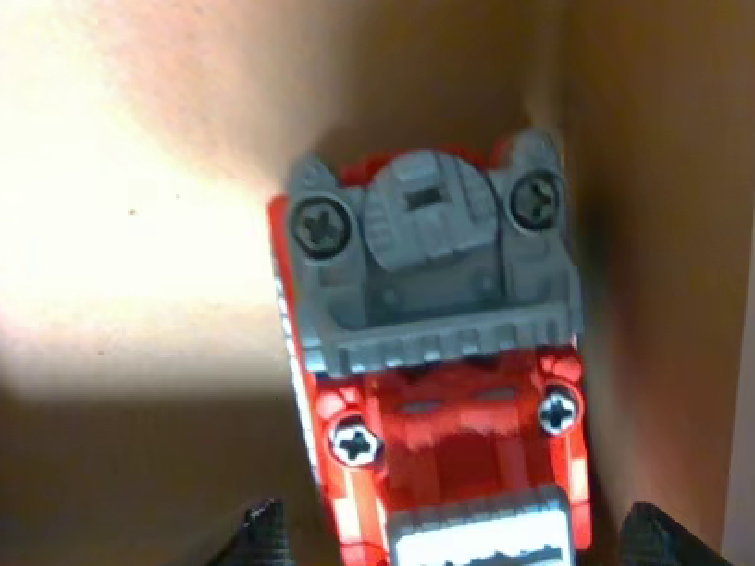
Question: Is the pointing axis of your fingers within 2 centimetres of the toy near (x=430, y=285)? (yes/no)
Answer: No

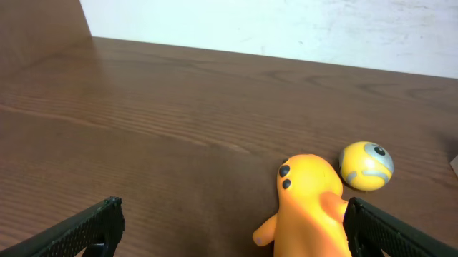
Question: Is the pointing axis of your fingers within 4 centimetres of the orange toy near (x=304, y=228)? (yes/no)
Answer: No

